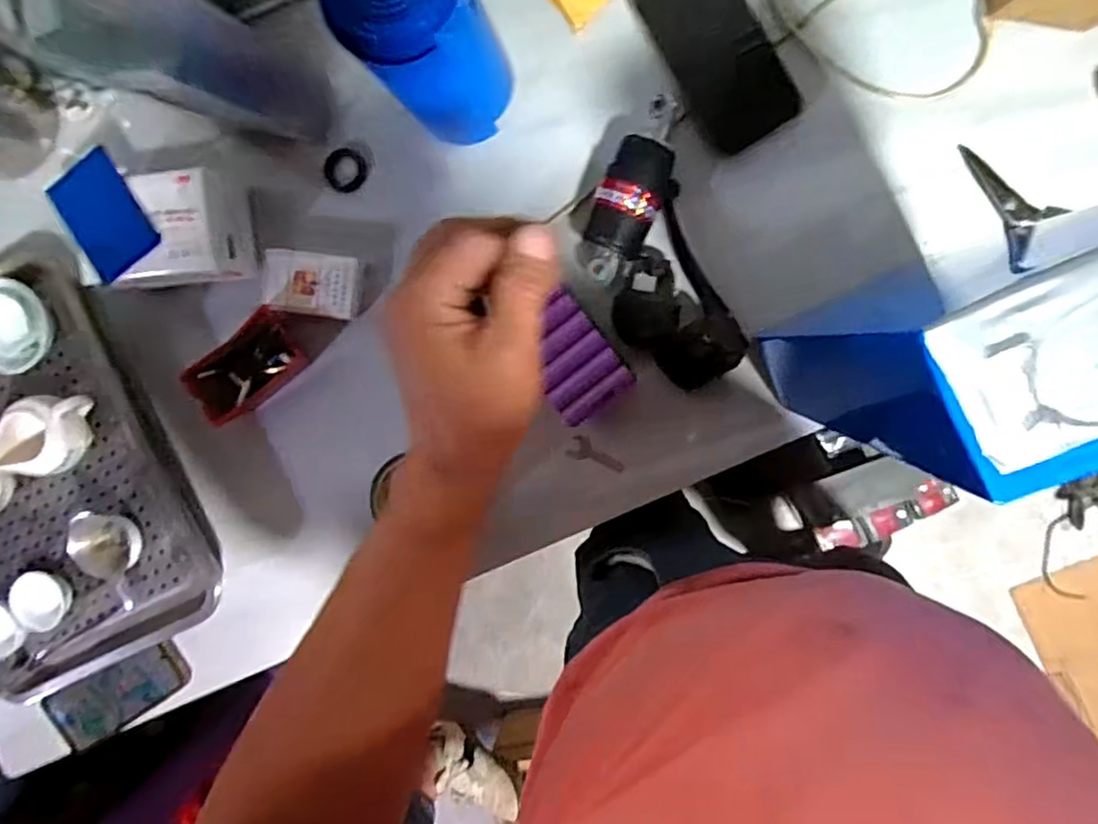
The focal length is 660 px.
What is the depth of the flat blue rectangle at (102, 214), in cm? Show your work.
Edge pixels: (71, 165), (135, 264)
Real size ≈ 10.2 cm
Size in the image = √((135 - 71)² + (264 - 165)²) = 118 px
Depth = focal length × real size / size in the image = 660 × 10.2 / 118 = 57.1 cm
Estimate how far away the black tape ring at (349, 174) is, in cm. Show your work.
Edge pixels: (345, 146), (345, 194)
Real size ≈ 4.5 cm
Size in the image = 194 - 146 = 48 px
Depth = focal length × real size / size in the image = 660 × 4.5 / 48 = 61.9 cm
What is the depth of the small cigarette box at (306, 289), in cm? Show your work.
Edge pixels: (262, 277), (362, 289)
Real size ≈ 9.2 cm
Size in the image = √((362 - 262)² + (289 - 277)²) = 101 px
Depth = focal length × real size / size in the image = 660 × 9.2 / 101 = 60.1 cm
